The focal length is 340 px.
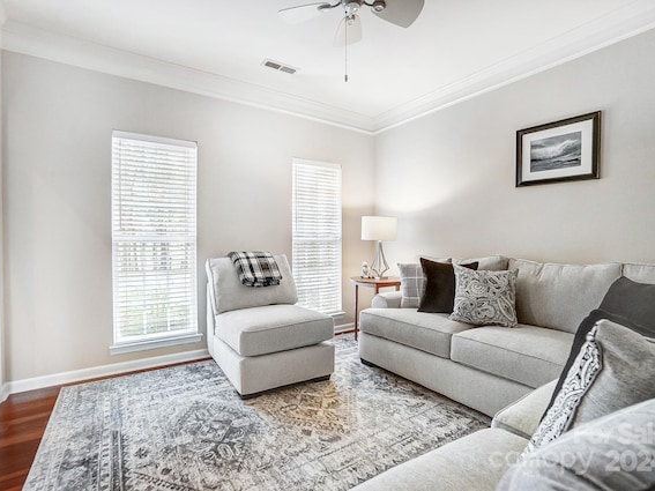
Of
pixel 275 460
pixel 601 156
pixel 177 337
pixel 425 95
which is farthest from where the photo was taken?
pixel 425 95

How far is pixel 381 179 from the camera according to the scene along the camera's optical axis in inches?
184

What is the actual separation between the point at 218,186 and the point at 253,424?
7.57 feet

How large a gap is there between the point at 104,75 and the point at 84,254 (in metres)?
1.57

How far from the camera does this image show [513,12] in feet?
8.14

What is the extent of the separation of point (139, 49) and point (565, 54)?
3.59m

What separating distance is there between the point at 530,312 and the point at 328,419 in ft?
5.72

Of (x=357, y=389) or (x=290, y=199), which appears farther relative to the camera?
(x=290, y=199)

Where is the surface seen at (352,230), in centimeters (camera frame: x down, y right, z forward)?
(-20, 34, 460)

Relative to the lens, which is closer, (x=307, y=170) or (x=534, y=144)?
(x=534, y=144)

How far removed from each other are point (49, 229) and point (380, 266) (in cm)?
350

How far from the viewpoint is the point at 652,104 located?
2.43m

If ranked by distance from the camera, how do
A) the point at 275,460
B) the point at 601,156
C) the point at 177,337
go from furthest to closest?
the point at 177,337 > the point at 601,156 > the point at 275,460

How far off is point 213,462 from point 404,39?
10.8 feet

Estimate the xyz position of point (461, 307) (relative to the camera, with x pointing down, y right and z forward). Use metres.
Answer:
(0.49, 1.05, 2.70)

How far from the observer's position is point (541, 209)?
303 centimetres

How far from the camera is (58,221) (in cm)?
282

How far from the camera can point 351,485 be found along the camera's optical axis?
1.67 m

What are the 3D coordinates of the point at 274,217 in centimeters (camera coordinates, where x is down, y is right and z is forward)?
(-32, -61, 392)

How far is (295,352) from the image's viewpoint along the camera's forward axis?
273 cm

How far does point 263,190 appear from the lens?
3841mm

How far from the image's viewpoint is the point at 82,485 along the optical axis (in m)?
1.66

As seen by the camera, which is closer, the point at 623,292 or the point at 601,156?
the point at 623,292
